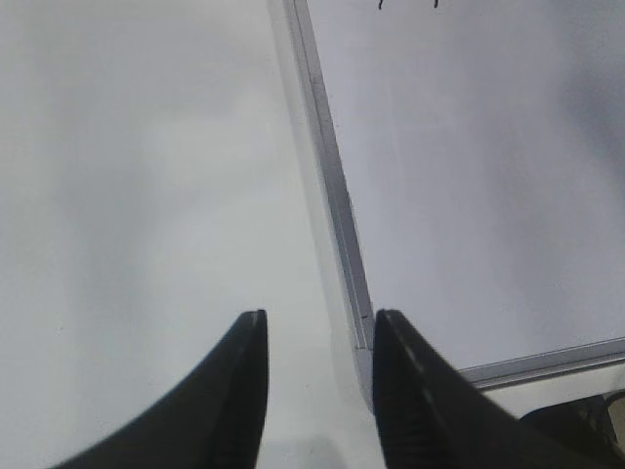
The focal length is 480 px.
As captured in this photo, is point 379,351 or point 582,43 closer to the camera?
point 379,351

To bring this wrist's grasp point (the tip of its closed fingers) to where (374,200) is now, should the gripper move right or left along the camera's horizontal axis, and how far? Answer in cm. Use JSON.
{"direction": "right", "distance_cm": 5.0}

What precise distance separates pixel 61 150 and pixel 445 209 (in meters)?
0.331

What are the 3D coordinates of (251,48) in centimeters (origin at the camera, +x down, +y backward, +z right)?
(-15.3, -43.4, -5.5)

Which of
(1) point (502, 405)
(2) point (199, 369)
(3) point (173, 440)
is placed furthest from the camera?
(1) point (502, 405)

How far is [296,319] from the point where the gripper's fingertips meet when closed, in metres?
0.276

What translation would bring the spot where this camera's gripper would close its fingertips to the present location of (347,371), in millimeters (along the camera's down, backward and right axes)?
(90, -263, 25)

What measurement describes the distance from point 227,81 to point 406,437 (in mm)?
388

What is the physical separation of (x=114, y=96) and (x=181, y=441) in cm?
41.4

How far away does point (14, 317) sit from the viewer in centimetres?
39.1

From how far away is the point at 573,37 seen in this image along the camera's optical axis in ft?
1.405

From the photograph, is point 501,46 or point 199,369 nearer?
point 199,369

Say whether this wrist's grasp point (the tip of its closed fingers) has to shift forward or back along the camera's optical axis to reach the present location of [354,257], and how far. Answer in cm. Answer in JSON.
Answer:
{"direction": "forward", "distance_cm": 27.3}

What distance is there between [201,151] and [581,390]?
0.364 meters

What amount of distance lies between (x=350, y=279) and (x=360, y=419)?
10.8 cm

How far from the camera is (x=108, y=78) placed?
1.404 feet

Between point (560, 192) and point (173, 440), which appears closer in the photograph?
point (173, 440)

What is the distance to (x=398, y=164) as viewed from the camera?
40.8 cm

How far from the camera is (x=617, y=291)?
0.390 meters

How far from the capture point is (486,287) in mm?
390

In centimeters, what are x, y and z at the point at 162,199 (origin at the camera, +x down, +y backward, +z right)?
(-1.6, -40.9, -12.7)

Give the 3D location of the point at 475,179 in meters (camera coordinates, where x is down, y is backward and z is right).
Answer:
(-0.033, -0.406, 0.137)

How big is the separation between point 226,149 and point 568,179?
0.957 feet

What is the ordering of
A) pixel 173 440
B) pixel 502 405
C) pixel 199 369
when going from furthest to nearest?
pixel 502 405 → pixel 199 369 → pixel 173 440

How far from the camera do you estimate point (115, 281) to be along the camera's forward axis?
1.301ft

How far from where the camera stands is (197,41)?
435 millimetres

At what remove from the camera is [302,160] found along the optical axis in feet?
1.364
